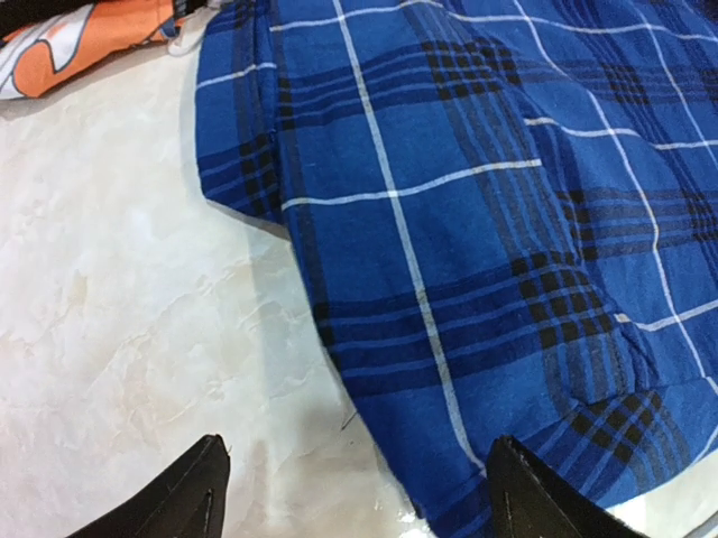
When adding a border on one side to centre the plaid cloth at [487, 173], which side gets the border, right or left? Answer: right
If an object at the centre and the plaid cloth at [487, 173] were listed from right to left, would the plaid cloth at [487, 173] be listed before or after the centre object? Answer: before
